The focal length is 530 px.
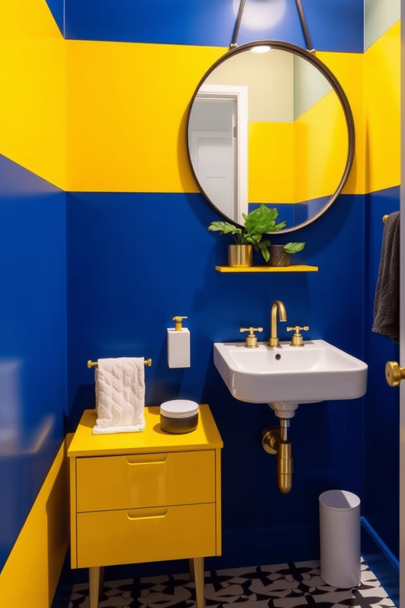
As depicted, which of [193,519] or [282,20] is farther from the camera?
[282,20]

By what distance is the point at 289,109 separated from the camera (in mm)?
2038

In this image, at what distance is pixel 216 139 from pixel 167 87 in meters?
0.27

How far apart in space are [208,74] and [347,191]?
28.0 inches

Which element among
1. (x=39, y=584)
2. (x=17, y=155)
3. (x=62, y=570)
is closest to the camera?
(x=17, y=155)

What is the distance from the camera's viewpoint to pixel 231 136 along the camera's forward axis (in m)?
2.01

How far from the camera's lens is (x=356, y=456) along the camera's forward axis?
86.7 inches

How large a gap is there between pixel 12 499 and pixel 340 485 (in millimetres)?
1415

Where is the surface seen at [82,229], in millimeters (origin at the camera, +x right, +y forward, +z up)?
(-450, 2007, 279)

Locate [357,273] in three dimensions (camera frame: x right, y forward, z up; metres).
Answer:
(0.63, 2.15, 0.12)

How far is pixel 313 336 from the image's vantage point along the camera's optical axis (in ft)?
7.01

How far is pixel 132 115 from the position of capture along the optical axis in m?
1.99

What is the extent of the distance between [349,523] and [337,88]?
1.65 m

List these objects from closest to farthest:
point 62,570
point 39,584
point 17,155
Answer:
point 17,155
point 39,584
point 62,570

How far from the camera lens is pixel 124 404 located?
6.30 feet

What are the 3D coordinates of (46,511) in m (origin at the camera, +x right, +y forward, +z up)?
(-0.46, 1.62, -0.61)

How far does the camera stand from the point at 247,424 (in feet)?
6.99

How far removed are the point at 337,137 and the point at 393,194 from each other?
1.25 ft

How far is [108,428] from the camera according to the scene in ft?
5.97

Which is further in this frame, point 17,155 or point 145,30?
point 145,30

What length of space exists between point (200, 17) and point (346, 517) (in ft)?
6.37

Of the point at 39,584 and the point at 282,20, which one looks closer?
the point at 39,584

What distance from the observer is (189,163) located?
2009mm
